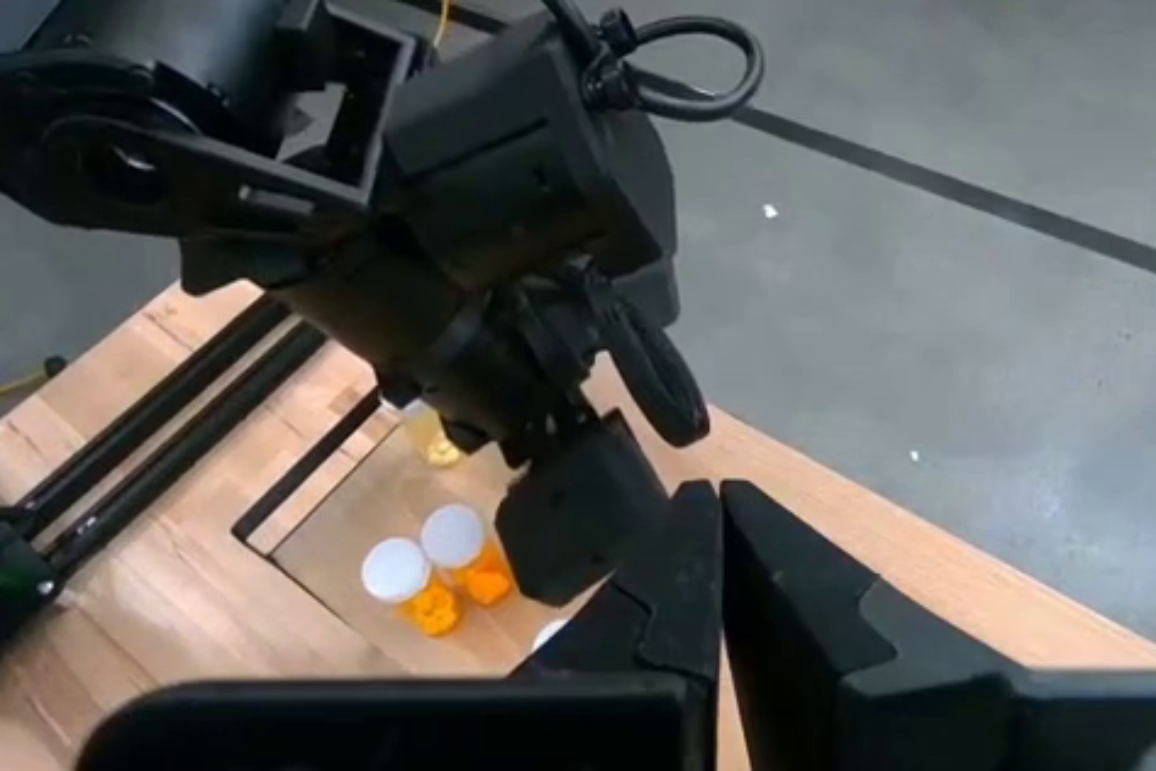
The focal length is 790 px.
The white cap located at (396, 572) appears at a camera distance of 0.324 meters.
Measured across, the white cap located at (396, 572) comes to 0.026 meters.
